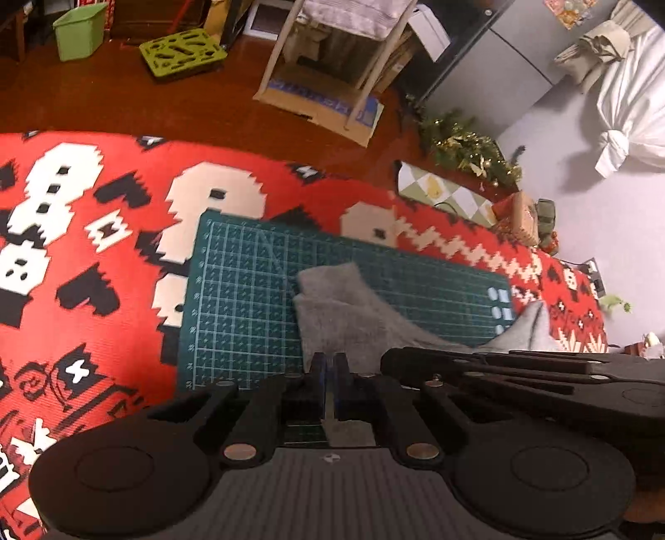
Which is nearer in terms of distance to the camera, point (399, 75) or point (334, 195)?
point (334, 195)

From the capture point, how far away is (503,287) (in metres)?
0.293

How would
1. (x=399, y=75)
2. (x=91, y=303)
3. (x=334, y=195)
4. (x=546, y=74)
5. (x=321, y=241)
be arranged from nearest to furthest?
(x=91, y=303) < (x=321, y=241) < (x=334, y=195) < (x=546, y=74) < (x=399, y=75)

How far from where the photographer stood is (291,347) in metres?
0.182

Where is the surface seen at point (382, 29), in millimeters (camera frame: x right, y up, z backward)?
(146, 759, -659)

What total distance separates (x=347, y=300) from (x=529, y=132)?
1752 mm

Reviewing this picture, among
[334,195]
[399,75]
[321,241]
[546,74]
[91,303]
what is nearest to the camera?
[91,303]

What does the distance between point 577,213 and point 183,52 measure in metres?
1.822

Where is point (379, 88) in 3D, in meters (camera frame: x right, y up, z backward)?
(0.234, 0.998, -1.299)

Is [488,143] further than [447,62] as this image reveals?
Yes

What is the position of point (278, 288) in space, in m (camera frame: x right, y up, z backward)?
(-0.034, 0.000, -0.192)

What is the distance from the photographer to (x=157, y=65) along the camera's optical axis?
30.84 inches

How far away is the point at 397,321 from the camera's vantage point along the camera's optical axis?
208 mm

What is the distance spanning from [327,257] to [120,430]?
0.579 ft

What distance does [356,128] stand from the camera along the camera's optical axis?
1100 mm

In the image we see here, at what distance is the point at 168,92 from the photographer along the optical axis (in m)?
0.838

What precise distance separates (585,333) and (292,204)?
46.6 cm

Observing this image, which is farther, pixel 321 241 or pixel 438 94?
pixel 438 94

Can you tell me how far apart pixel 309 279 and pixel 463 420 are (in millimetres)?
129

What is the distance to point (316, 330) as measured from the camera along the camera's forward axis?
17.4cm

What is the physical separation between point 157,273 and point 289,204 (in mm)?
108

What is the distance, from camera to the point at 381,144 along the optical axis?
45.04 inches

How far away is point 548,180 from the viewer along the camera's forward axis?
121.0 cm
